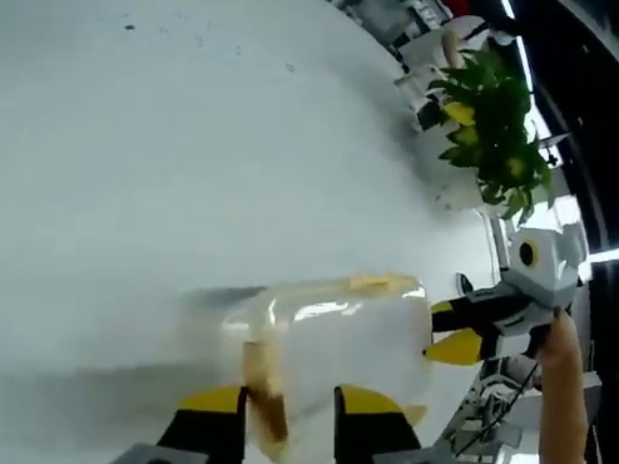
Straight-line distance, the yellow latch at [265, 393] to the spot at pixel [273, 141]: 22 centimeters.
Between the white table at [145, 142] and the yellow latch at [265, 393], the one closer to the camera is the yellow latch.
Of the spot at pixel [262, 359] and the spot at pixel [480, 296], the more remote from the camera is the spot at pixel [480, 296].
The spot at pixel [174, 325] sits 14 centimeters from the camera.
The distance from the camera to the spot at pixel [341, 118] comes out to 35 centimeters.
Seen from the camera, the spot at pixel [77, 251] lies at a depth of 11 centimeters.
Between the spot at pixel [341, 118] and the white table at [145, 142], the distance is 27 centimeters.
